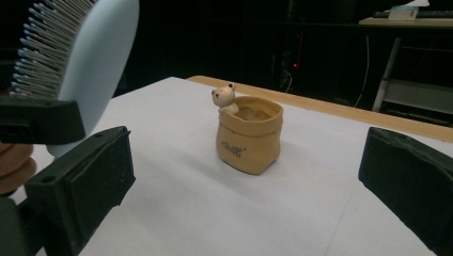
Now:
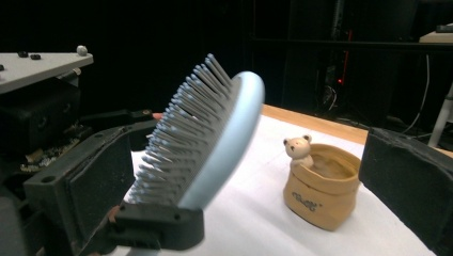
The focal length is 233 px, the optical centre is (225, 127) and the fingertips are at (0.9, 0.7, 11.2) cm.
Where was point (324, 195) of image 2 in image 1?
[246, 138]
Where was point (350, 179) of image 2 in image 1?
[268, 120]
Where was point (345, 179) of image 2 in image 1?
[263, 120]
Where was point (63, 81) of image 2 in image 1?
out of view
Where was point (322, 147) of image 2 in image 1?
[250, 99]
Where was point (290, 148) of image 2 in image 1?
[215, 96]
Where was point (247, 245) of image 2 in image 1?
[177, 192]
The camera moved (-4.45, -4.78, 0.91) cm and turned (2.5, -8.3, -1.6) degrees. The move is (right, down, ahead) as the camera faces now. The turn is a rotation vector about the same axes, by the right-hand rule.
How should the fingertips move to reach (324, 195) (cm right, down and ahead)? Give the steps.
Same point in image 1: (246, 138)
Lens distortion: small
Without the rotation = (246, 138) rotated by (-2.5, 8.3, 1.6) degrees = (280, 150)
Disparity in y = 150 - 195 = -45 px
Pixels from centre = 150 - 127 = 23 px
Depth = (focal length * move down - pixels from centre * move ahead) / disparity = (233 * (-4.78) - 23 * 0.91) / (-45) = (-1113.74 - 20.93) / (-45) = -1134.67 / (-45) = 25.2 cm
Right of the camera = (x - centre x) * depth / focal length = (324 - 225) * 25.2 / 233 = 10.7 cm
Down from the camera = (y - centre y) * depth / focal length = (195 - 127) * 25.2 / 233 = 7.4 cm
Offset = (right, down, depth) - fingertips = (10.7, 7.4, 25.2) - (0.9, 0.7, 11.2) = (9.8, 6.7, 14.0) cm
Is that point where the fingertips would close? no
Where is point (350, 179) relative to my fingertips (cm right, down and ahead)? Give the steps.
Same point in image 1: (268, 120)
Lens distortion: small
Without the rotation = (268, 120) rotated by (-2.5, 8.3, 1.6) degrees = (304, 132)
Disparity in y = 132 - 179 = -47 px
Pixels from centre = 132 - 127 = 5 px
Depth = (focal length * move down - pixels from centre * move ahead) / disparity = (233 * (-4.78) - 5 * 0.91) / (-47) = (-1113.74 - 4.55) / (-47) = -1118.29 / (-47) = 23.8 cm
Right of the camera = (x - centre x) * depth / focal length = (350 - 225) * 23.8 / 233 = 12.8 cm
Down from the camera = (y - centre y) * depth / focal length = (179 - 127) * 23.8 / 233 = 5.3 cm
Offset = (right, down, depth) - fingertips = (12.8, 5.3, 23.8) - (0.9, 0.7, 11.2) = (11.9, 4.6, 12.6) cm
Is that point where the fingertips would close? no
